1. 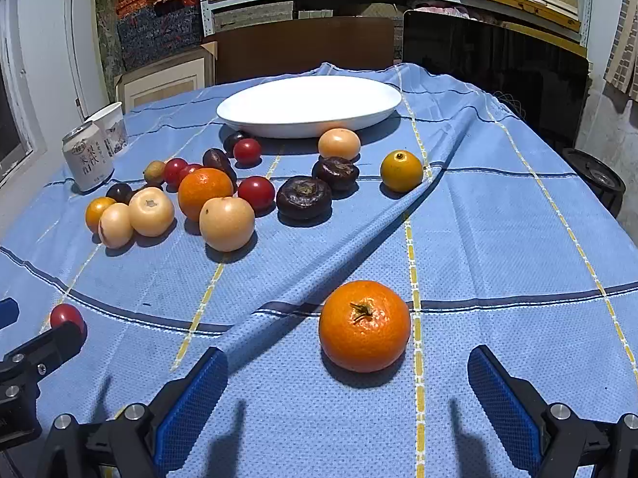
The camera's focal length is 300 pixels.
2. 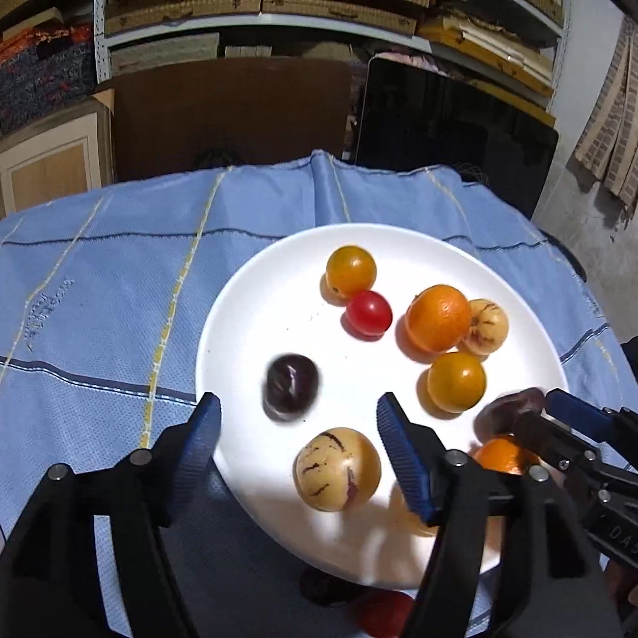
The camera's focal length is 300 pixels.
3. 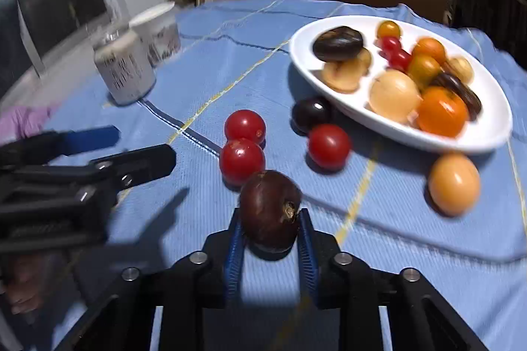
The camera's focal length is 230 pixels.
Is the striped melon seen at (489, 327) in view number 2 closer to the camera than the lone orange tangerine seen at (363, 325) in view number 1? no
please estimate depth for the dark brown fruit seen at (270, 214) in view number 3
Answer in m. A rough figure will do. 0.10m
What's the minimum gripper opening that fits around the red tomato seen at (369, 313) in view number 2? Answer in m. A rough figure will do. 0.03m
